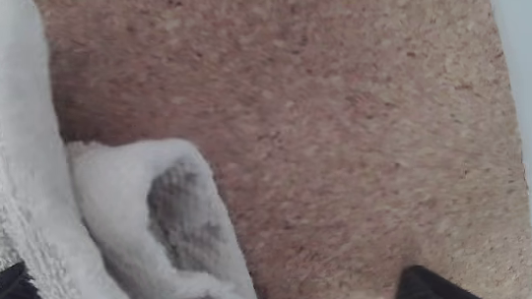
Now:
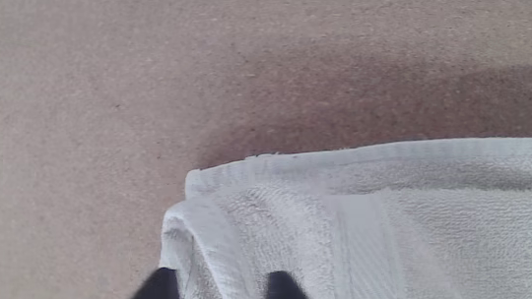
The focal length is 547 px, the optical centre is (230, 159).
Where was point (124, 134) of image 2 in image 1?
out of view
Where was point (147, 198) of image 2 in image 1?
out of view
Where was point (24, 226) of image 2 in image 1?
out of view
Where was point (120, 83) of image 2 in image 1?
out of view
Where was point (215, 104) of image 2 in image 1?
out of view
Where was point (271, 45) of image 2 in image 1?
out of view
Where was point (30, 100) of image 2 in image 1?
out of view
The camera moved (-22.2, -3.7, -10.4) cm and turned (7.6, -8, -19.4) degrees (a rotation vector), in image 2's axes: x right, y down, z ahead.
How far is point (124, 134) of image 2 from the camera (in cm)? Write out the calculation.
Match in image 1: out of view, so can't triangulate
Estimated depth ≈ 29.9 cm
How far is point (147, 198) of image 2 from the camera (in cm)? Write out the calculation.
Match in image 1: out of view, so can't triangulate
Estimated depth ≈ 29.5 cm
